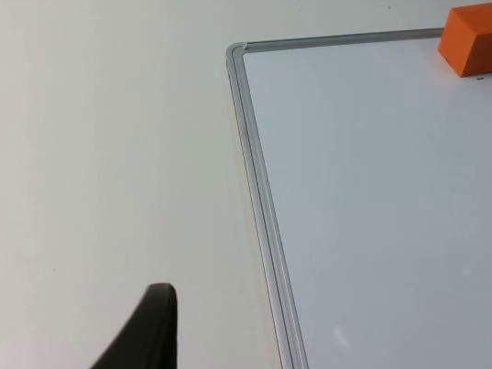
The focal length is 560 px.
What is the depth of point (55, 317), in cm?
41.1
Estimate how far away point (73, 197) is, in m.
0.483
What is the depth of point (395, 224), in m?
0.450
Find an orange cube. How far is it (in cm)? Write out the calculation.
Pixel: (468, 38)
Endpoints: (465, 5), (465, 76)
Size in pixels = 76 - 5 = 71 px
Actual size ≈ 6.8 cm
Distance = focal length × actual size / size in pixels = 560 × 6.8 / 71 = 53.6 cm
